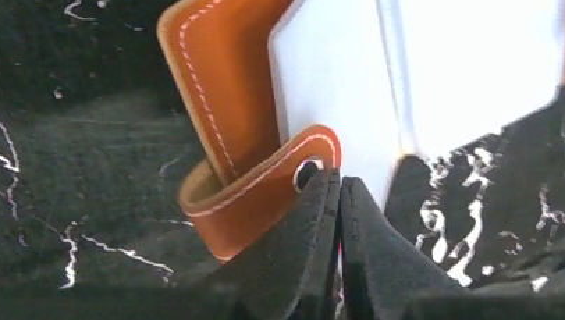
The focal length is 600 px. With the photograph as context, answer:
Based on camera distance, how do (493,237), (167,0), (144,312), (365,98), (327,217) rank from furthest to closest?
(493,237) → (365,98) → (167,0) → (327,217) → (144,312)

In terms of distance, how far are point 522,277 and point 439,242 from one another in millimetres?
82

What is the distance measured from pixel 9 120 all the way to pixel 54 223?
0.129 feet

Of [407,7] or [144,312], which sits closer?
[144,312]

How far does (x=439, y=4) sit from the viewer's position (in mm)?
182

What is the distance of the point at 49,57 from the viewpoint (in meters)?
0.163

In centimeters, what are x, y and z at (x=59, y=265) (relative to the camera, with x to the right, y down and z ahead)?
(-7.1, 3.3, 20.6)

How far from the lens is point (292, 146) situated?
14.1 centimetres

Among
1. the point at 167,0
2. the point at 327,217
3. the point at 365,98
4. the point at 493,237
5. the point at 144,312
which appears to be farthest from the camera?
the point at 493,237

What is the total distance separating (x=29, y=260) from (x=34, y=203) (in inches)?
0.91

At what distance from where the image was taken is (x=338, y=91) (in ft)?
0.551

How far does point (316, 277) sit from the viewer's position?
87 millimetres

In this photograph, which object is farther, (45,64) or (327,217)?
(45,64)

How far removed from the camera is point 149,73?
6.87 inches

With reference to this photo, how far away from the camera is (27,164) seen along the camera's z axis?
7.07 inches

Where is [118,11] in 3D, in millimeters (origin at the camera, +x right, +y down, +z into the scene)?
(-42, -39, 161)

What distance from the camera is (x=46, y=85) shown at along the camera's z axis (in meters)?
0.167

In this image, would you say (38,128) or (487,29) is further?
(487,29)

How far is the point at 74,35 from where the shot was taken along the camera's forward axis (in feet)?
0.528

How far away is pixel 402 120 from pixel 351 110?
0.036 meters

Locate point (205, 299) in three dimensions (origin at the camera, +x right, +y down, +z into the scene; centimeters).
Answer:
(-0.4, 0.8, 3.6)

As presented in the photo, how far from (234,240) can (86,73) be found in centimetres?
6.4

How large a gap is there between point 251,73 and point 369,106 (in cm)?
5.7
